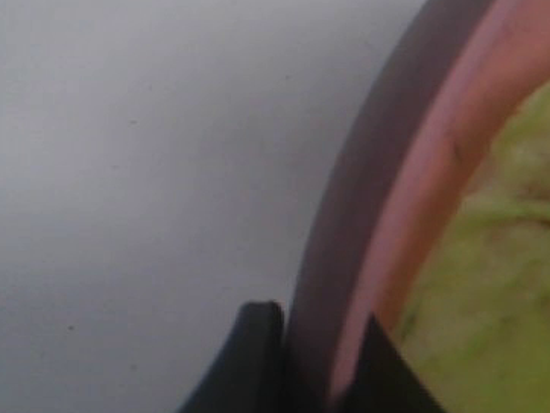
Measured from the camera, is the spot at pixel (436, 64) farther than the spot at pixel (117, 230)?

no

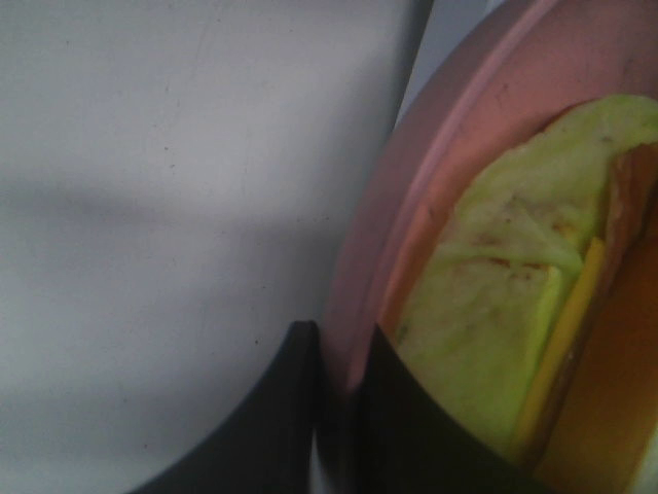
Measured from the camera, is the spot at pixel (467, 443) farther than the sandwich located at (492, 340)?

no

